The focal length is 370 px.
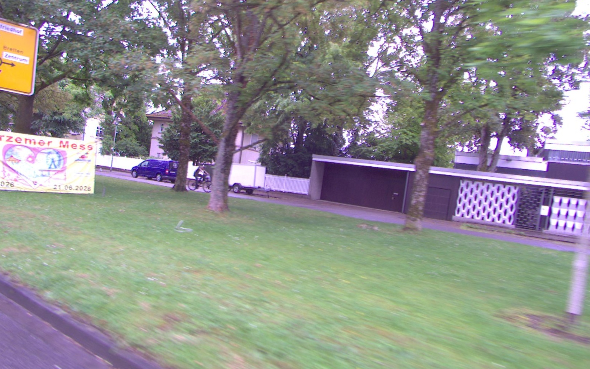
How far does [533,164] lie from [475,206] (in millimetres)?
5752

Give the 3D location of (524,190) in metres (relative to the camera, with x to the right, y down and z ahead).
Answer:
(15.69, 0.44, 25.02)

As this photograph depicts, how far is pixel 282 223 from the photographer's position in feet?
37.4

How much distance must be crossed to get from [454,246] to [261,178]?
59.2 ft

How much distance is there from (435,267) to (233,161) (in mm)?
7369

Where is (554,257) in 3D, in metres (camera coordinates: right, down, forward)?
(6.90, 1.87, 9.64)

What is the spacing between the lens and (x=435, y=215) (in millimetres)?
24579

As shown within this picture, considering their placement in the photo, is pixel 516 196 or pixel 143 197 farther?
pixel 516 196

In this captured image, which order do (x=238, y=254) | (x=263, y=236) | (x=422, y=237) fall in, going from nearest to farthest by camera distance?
(x=238, y=254) < (x=263, y=236) < (x=422, y=237)

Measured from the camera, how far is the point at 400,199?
27.5 metres

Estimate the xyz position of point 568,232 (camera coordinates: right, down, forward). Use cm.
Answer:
(1596, 270, 2121)

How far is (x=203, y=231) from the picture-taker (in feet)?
27.2

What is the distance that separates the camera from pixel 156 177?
30.3 m

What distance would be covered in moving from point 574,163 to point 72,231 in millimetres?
30714

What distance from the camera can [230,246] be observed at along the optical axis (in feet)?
22.7

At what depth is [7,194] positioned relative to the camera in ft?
34.9

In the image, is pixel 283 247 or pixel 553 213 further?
pixel 553 213

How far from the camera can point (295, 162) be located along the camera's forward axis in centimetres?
2958

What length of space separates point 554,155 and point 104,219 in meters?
29.7

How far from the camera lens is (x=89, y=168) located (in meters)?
12.9

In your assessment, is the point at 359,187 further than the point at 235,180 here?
Yes

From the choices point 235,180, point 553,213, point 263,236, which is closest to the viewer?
point 263,236

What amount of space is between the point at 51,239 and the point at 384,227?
965cm
